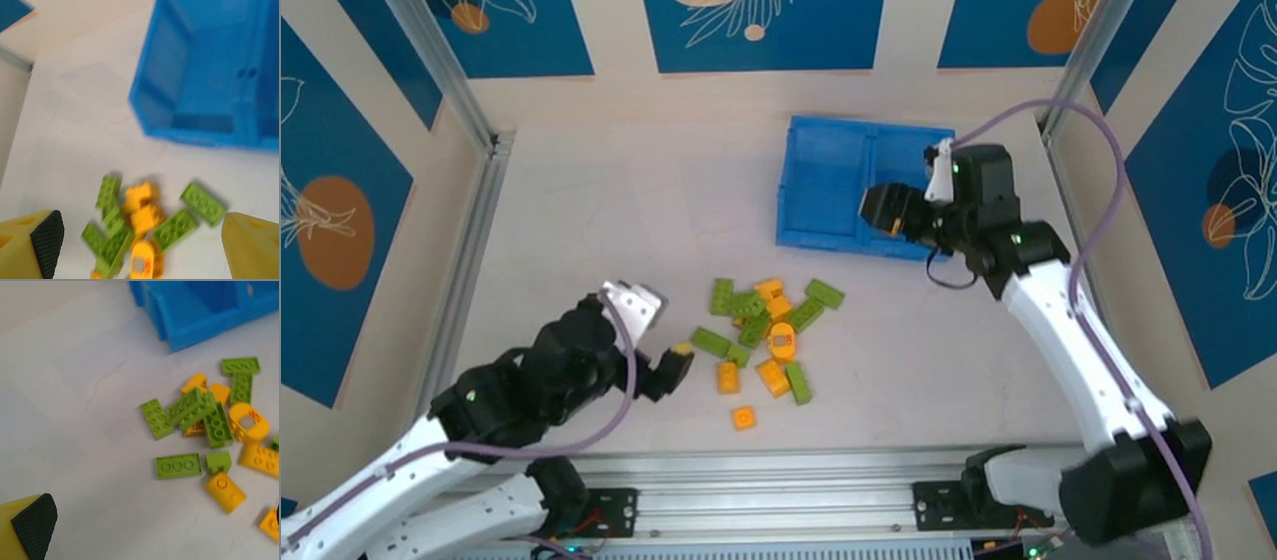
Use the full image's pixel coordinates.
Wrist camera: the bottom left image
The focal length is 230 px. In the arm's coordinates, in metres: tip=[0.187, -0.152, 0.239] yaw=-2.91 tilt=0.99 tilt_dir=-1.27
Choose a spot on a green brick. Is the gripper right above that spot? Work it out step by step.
Green brick: pixel (192, 405)
Where the gripper would land: (185, 539)
Offset right in the image ~ 0.021 m
Offset up in the image ~ 0.162 m
Image right, in the arm's axes = (cos(yaw), sin(yaw)) = (cos(-2.91), sin(-2.91)) = (-0.973, -0.230)
Image up, in the arm's axes = (-sin(yaw), cos(yaw)) = (0.230, -0.973)
Move = offset right * image right + offset up * image up = 0.021 * (-0.973, -0.230) + 0.162 * (0.230, -0.973) = (0.017, -0.162) m
Goal = tip + move = (0.187, -0.152) + (0.017, -0.162) = (0.204, -0.314) m
Distance to move = sqrt(0.017**2 + (-0.162)**2) = 0.163 m
Lined up (within 0.02 m)? 0.163 >= 0.02, so no
